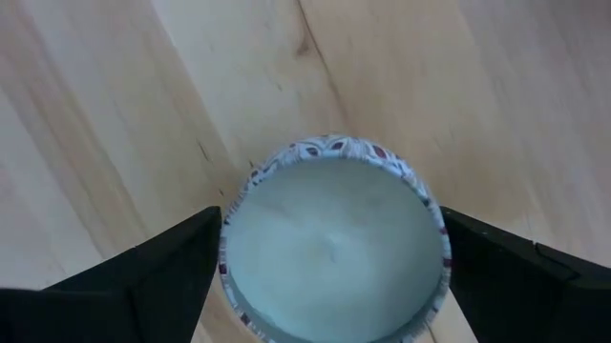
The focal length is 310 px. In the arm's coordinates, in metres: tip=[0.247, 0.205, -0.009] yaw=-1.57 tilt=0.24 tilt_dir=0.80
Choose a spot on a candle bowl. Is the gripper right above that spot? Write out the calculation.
Candle bowl: at (334, 252)
Spot straight below the gripper: (334, 221)
Gap right in the picture: about 0.002 m
Gap up in the picture: about 0.001 m
Picture right, in the arm's axes = (cos(yaw), sin(yaw)) = (cos(-1.57), sin(-1.57)) = (0.001, -1.000)
Picture up, in the arm's axes = (-sin(yaw), cos(yaw)) = (1.000, 0.001)
Move = gap right * picture right + gap up * picture up = 0.002 * (0.001, -1.000) + 0.001 * (1.000, 0.001) = (0.001, -0.002) m
Goal = tip + move = (0.247, 0.205) + (0.001, -0.002) = (0.248, 0.203) m
Distance to move = sqrt(0.001^2 + (-0.002)^2) = 0.002 m
Lined up (within 0.02 m)? 0.002 < 0.02, so yes
